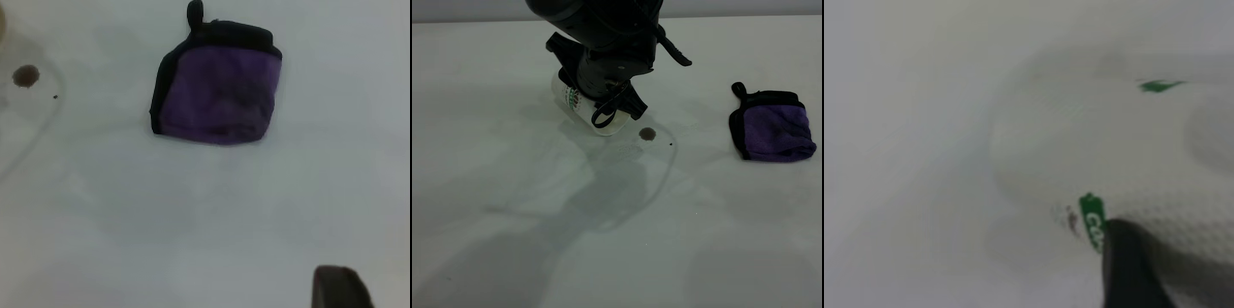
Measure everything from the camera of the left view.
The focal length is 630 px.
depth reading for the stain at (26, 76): 58.5 centimetres
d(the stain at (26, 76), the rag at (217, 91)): 18.3 centimetres
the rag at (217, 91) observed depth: 54.9 centimetres
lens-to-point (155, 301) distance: 47.5 centimetres
